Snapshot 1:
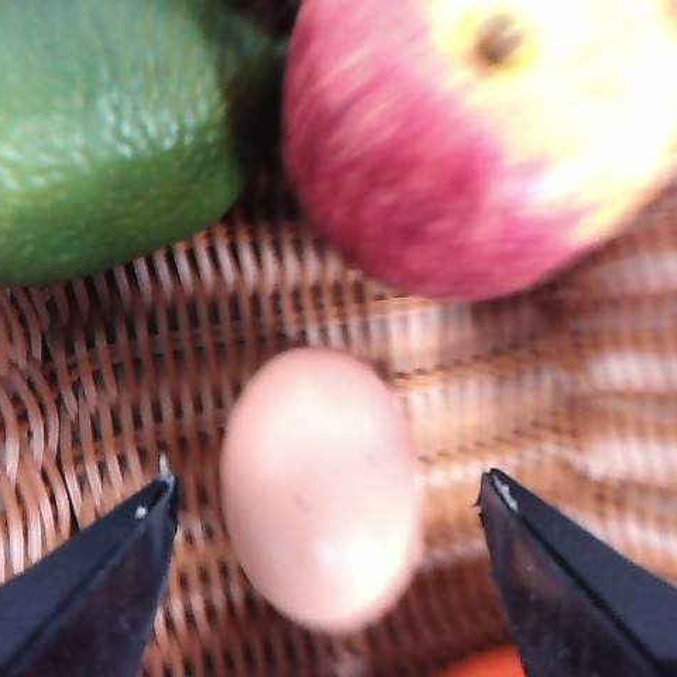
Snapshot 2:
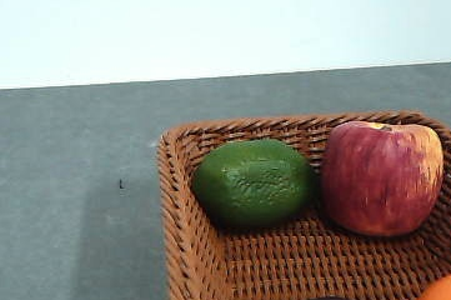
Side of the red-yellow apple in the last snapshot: right.
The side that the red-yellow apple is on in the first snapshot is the right.
